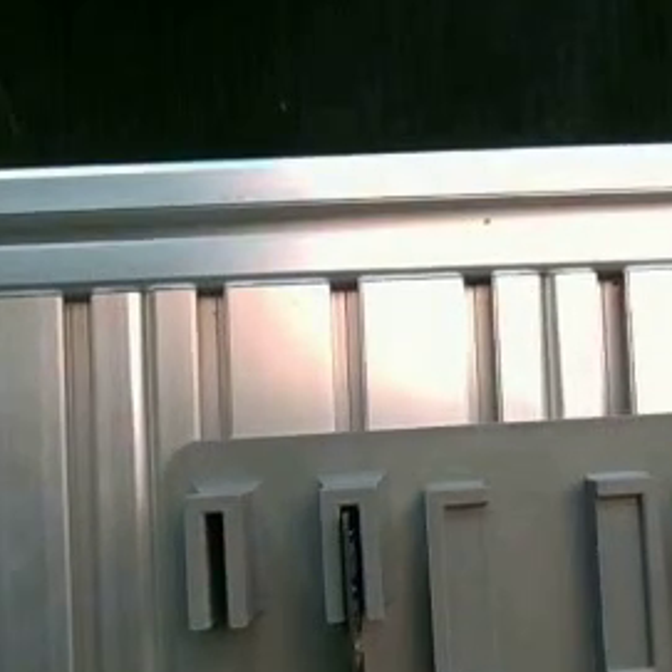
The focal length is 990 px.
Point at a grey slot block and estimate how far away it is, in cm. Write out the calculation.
Position in the image: (631, 571)
Edge pixels: (596, 584), (665, 578)
Apparent size = √((665 − 596)² + (584 − 578)²) = 69 px
Real size ≈ 1.9 cm
Distance from the camera = focal length × real size ÷ apparent size = 990 × 1.9 ÷ 69 = 27.3 cm
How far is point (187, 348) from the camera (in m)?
0.29
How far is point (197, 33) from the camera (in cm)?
112.6
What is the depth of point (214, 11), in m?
1.13
